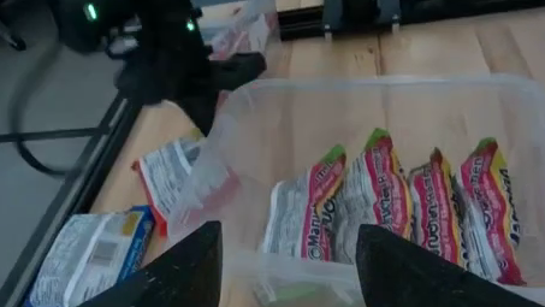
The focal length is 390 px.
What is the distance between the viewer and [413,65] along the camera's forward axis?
584mm

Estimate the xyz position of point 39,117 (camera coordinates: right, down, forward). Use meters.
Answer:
(-1.515, -0.234, 2.483)

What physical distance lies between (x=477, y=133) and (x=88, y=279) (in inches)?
15.89

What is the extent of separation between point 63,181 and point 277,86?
195.5 centimetres

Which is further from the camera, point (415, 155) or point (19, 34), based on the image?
point (19, 34)

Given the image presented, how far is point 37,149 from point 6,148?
10.29 inches

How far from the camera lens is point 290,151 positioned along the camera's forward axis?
44.1 centimetres

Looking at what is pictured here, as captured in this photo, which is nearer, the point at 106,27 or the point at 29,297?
the point at 106,27

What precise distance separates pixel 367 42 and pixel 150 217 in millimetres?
440

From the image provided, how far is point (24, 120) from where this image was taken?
8.151 ft

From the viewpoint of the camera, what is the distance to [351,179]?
1.132 ft

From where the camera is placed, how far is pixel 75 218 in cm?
45.6

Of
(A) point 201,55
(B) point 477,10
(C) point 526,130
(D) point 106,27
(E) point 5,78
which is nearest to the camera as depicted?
(C) point 526,130

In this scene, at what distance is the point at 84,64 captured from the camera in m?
2.869

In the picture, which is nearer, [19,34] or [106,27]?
[106,27]

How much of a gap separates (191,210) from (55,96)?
2749 millimetres

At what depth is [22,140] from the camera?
7.654ft

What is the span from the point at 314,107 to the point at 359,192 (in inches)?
3.80

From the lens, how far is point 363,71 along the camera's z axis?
0.598 meters

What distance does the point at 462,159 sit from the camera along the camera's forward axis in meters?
0.336

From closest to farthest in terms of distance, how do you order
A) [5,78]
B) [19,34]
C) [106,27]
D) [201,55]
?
[106,27] → [201,55] → [5,78] → [19,34]

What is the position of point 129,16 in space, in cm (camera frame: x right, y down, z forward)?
(-13.1, -12.5, 35.8)

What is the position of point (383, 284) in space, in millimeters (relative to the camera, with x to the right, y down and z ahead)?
(25, 30, 87)
